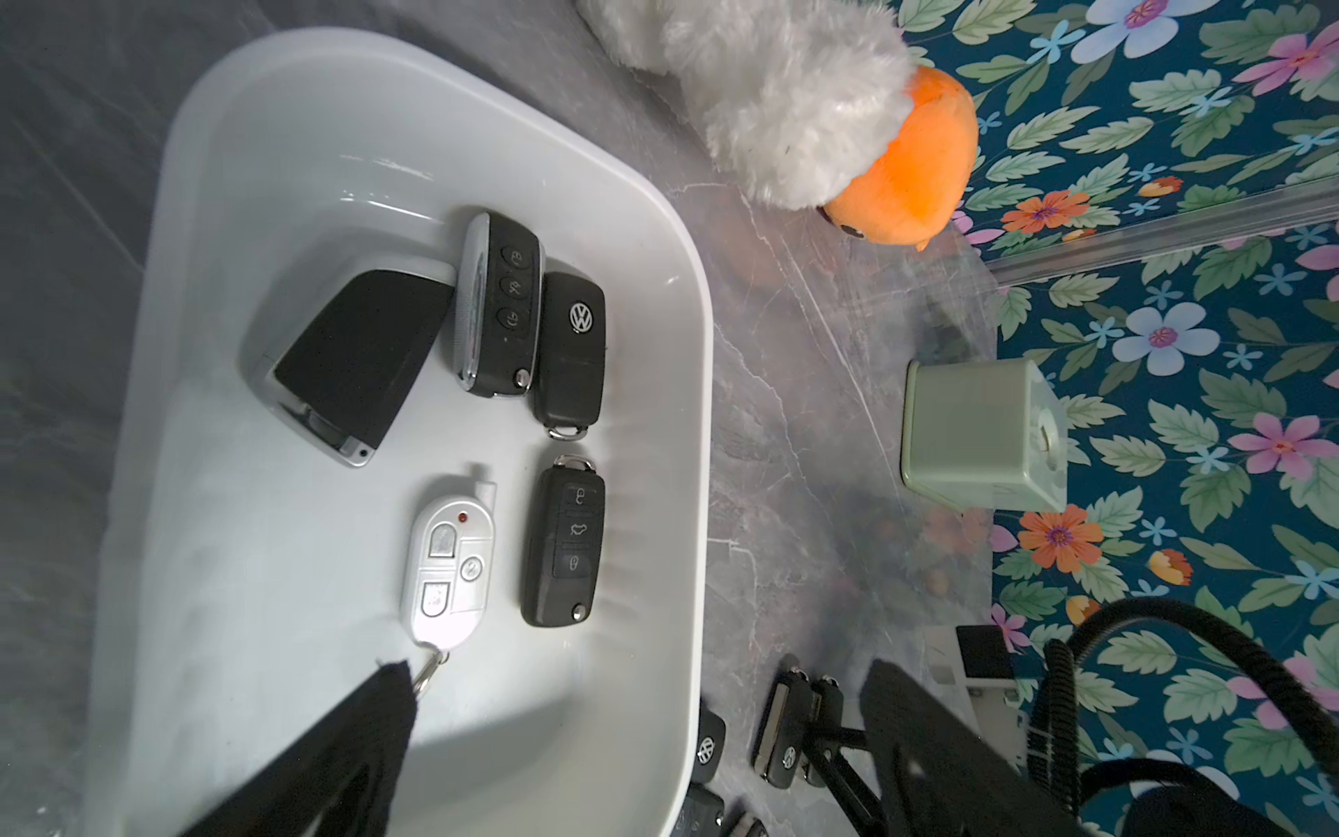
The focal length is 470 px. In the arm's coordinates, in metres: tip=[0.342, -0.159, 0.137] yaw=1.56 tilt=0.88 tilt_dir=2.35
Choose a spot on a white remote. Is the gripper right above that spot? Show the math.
White remote: pixel (448, 566)
Going straight down, the gripper lands at: (458, 588)
Error right in the image ≈ -0.004 m
Error up in the image ≈ 0.009 m
Image right, in the arm's axes = (cos(yaw), sin(yaw)) = (cos(1.56), sin(1.56)) = (0.011, 1.000)
Image up, in the arm's axes = (-sin(yaw), cos(yaw)) = (-1.000, 0.011)
Move = error right × image right + error up × image up = -0.004 × (0.011, 1.000) + 0.009 × (-1.000, 0.011) = (-0.009, -0.004) m
Target = tip + move = (0.342, -0.159) + (-0.009, -0.004) = (0.333, -0.163) m
Distance to move = √((-0.009)² + (-0.004)²) = 0.010 m
Lined up (within 0.02 m)? 0.010 < 0.02, so yes
